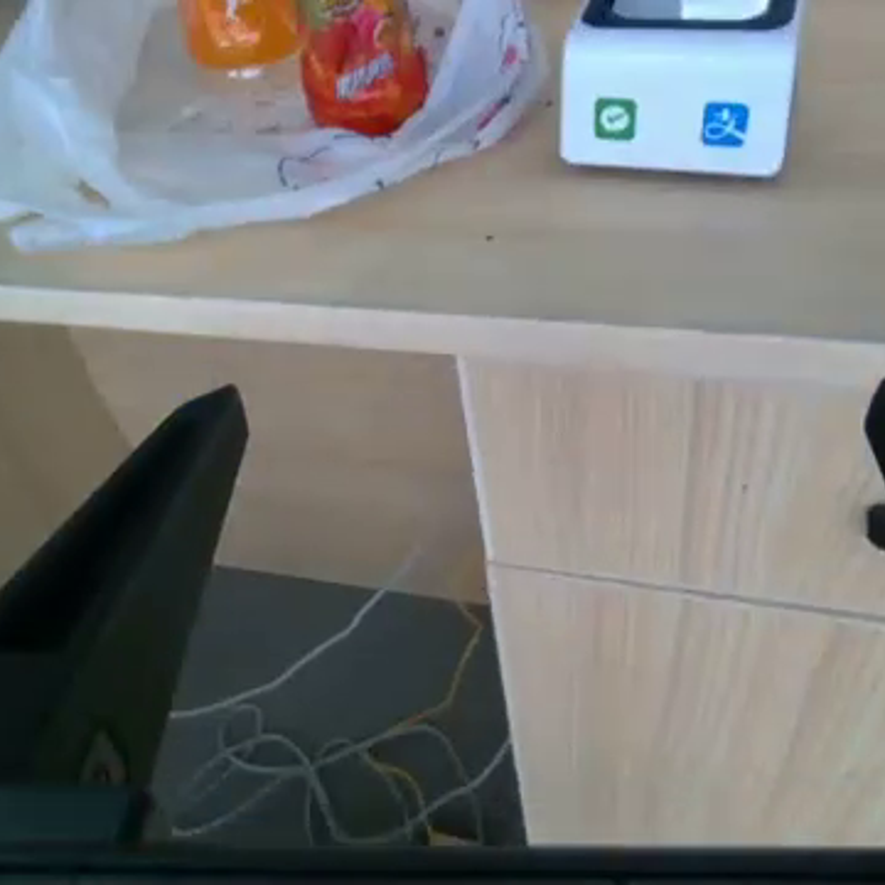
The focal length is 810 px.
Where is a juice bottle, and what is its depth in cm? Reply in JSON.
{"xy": [362, 60], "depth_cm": 37.7}
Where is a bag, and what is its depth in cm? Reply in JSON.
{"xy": [126, 148], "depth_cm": 35.3}
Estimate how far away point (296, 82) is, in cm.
41.4
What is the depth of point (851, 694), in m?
0.424
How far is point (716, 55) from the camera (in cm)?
29.3
